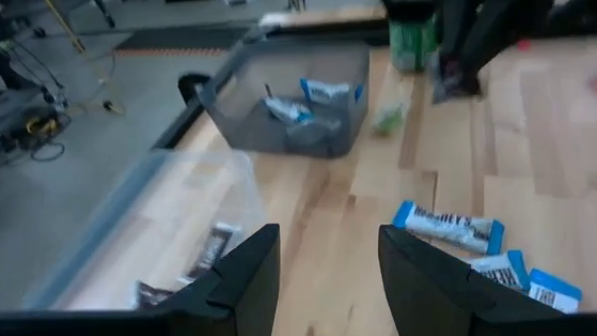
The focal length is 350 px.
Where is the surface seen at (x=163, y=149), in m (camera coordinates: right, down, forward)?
(-0.190, -0.026, 0.489)

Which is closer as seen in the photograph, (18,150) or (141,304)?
(141,304)

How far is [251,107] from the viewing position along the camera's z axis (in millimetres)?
528

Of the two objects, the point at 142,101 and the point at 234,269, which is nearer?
the point at 234,269

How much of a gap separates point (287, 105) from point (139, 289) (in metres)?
0.293

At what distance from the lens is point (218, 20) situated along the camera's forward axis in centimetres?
335.8

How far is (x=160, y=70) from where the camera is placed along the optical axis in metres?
2.831

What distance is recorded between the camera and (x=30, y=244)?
66.42 inches

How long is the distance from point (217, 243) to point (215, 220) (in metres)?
0.044

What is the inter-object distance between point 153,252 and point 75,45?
13.190 feet

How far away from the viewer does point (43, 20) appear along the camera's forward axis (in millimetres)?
3879

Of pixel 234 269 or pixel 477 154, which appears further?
pixel 477 154

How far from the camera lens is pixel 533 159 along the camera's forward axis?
13.82 inches

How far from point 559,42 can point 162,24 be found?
3840mm

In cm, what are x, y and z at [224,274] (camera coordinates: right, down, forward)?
(-1.5, 2.2, 7.1)

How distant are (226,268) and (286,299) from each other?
9.78 inches

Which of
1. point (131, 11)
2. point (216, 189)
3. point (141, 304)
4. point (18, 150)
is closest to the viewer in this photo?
point (141, 304)

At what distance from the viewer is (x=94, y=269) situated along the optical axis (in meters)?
0.376

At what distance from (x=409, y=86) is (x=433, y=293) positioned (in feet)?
1.502

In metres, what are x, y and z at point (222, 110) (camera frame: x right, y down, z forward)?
(-0.103, -0.077, 0.474)

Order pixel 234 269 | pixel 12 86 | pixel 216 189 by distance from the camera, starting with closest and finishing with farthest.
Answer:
1. pixel 234 269
2. pixel 216 189
3. pixel 12 86

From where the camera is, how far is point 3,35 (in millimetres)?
3396

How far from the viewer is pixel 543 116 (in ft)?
1.281
